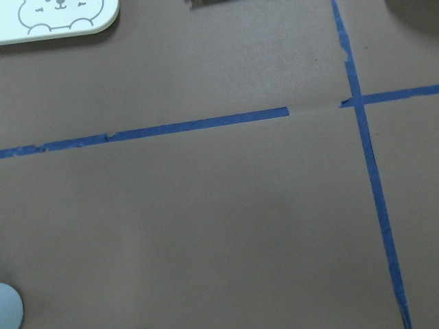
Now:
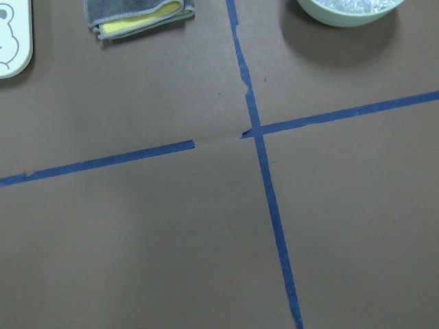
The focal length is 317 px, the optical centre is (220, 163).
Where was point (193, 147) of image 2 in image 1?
[287, 114]
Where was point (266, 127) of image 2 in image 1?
[368, 97]
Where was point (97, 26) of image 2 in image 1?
out of view
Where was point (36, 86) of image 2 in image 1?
[120, 44]
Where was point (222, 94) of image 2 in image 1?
[319, 61]
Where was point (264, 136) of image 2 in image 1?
[365, 106]
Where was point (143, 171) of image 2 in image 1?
[232, 137]
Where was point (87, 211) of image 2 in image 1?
[171, 176]
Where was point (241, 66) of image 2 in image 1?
[340, 32]
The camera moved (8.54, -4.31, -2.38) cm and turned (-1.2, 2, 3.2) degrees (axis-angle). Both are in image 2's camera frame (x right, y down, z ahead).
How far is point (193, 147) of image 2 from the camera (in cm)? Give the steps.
Match in image 1: (287, 114)
Lens distortion: small
With the camera's turn undone = (287, 114) rotated by (1.2, -2, -3.2) degrees = (273, 104)
Disparity in x = 273 - 193 = 80 px
Pixels from centre = 273 - 220 = 53 px
Depth = (focal length · move right - pixels from centre · move ahead) / disparity = (317 · 8.54 - 53 · (-2.38)) / 80 = (2707.18 - (-126.14)) / 80 = 2833.32 / 80 = 35.4 cm
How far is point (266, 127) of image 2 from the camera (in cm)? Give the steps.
Match in image 1: (368, 97)
Lens distortion: small
With the camera's turn undone = (368, 97) rotated by (1.2, -2, -3.2) degrees = (351, 83)
Disparity in x = 351 - 266 = 85 px
Pixels from centre = 351 - 220 = 131 px
Depth = (focal length · move right - pixels from centre · move ahead) / disparity = (317 · 8.54 - 131 · (-2.38)) / 85 = (2707.18 - (-311.78)) / 85 = 3018.96 / 85 = 35.5 cm
